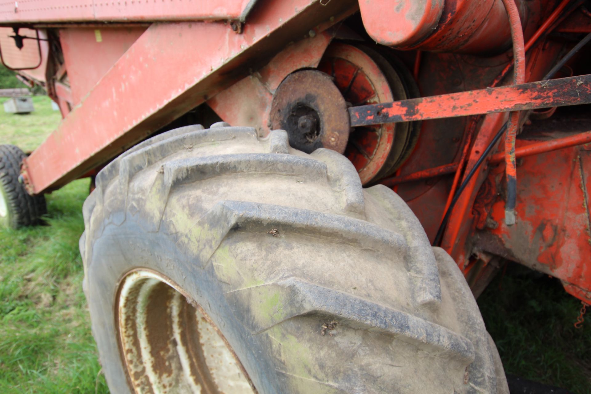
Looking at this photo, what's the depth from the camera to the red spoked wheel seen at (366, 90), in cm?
168
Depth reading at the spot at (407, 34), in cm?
122
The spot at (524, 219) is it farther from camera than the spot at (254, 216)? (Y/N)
Y
